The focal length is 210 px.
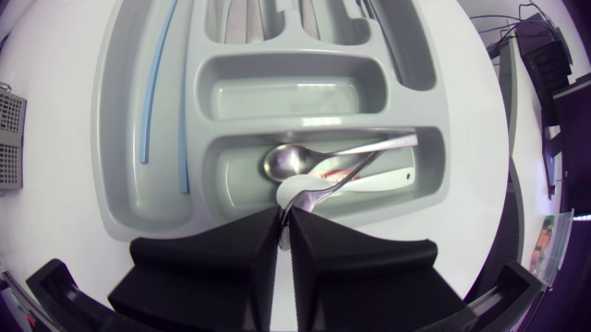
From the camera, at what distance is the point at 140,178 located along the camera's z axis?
143mm

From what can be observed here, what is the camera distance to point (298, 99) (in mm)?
155

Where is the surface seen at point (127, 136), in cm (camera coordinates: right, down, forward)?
(-13.5, -1.6, 14.1)

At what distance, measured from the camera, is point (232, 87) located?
148mm

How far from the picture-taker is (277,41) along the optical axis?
12.0cm

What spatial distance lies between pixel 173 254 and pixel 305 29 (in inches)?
7.74

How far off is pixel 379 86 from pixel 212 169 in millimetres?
133

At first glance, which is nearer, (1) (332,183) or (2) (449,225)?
(1) (332,183)

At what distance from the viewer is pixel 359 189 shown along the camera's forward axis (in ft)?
0.521

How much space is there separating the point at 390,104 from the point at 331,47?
0.057 m

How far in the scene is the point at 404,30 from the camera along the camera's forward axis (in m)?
0.161

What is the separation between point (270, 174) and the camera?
151 millimetres

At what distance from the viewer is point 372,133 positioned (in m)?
0.143

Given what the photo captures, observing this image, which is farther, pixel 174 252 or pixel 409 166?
pixel 409 166

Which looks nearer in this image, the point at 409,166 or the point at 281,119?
the point at 281,119

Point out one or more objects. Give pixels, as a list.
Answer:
- spoon (303, 192)

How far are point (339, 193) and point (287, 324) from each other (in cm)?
13.6

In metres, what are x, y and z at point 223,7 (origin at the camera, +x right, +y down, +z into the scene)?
(-0.061, -0.144, 0.161)
